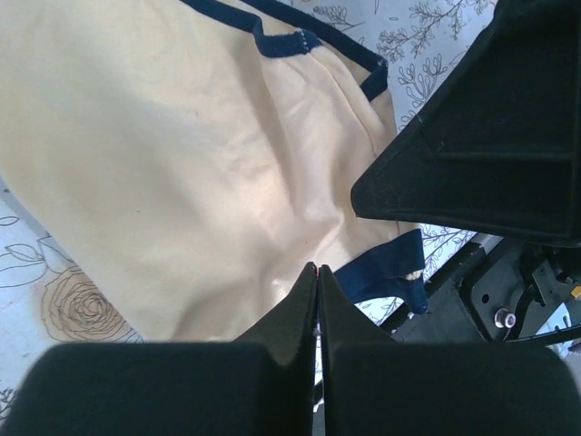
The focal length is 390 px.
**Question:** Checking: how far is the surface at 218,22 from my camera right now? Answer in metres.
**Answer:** The depth is 0.182 m.

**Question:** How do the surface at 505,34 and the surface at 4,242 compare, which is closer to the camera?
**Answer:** The surface at 505,34 is closer.

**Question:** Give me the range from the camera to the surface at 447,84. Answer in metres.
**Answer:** 0.118 m.

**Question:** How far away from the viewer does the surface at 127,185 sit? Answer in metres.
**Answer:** About 0.173 m.

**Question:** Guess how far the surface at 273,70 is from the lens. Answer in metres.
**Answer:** Estimated at 0.161 m.

